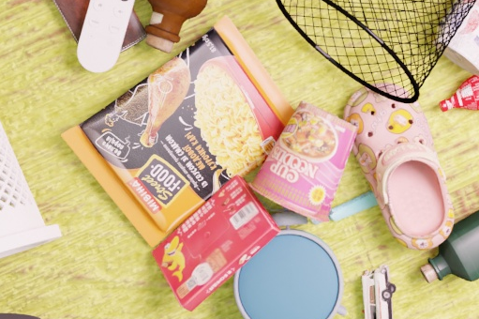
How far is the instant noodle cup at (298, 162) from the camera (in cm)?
93.5
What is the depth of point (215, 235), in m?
0.927
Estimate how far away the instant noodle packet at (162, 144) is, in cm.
94.9
